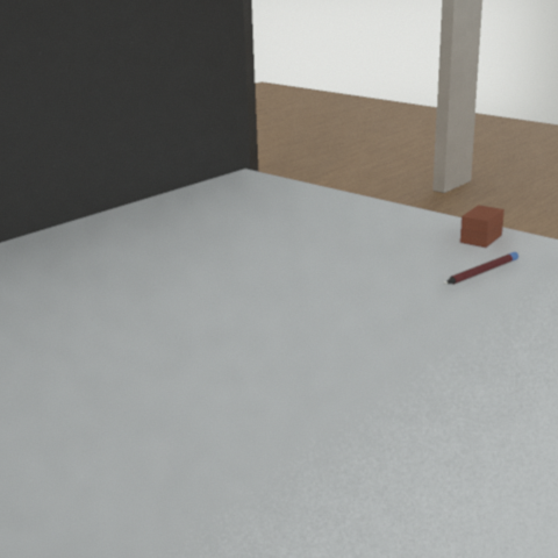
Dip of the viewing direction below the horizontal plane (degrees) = 23
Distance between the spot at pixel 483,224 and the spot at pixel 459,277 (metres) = 0.128
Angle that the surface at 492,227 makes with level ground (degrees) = 89
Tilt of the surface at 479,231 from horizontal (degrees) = 90
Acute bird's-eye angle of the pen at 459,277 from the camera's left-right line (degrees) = 38
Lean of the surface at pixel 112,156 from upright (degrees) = 0
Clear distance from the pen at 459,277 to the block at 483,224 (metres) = 0.044
